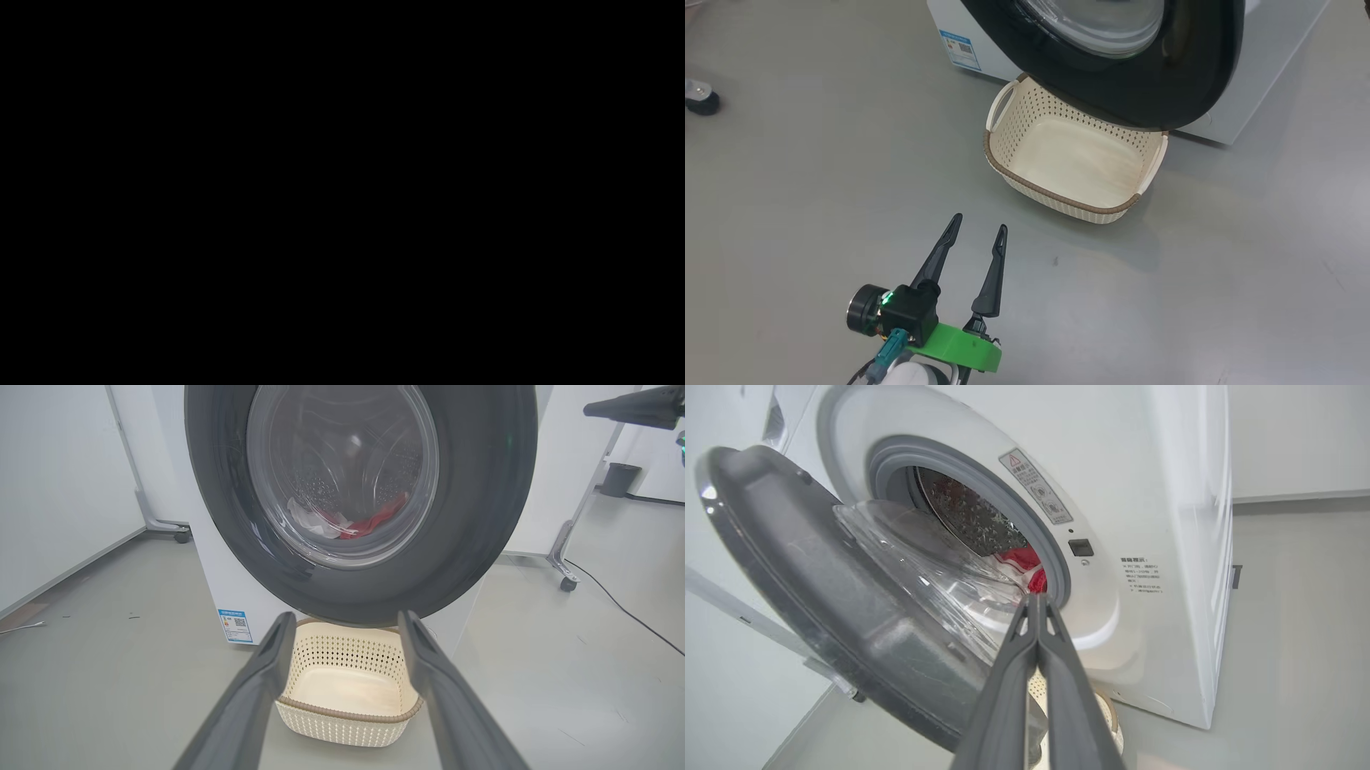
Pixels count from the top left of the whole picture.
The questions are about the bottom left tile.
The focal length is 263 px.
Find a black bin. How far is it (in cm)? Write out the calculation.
Location: (618, 479)
Edge pixels: (611, 495), (626, 464)
Apparent span = √((626 - 611)² + (495 - 464)²) = 34 px
Physical span ≈ 29.7 cm
Distance = focal length · physical span / apparent span = 263 · 29.7 / 34 = 229.7 cm
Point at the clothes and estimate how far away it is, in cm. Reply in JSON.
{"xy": [368, 524], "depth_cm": 51.1}
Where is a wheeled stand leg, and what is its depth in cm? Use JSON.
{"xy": [567, 582], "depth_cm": 101.8}
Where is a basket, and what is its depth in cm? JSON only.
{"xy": [347, 716], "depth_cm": 40.1}
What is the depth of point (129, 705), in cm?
55.3
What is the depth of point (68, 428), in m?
0.775
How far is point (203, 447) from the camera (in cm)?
38.7
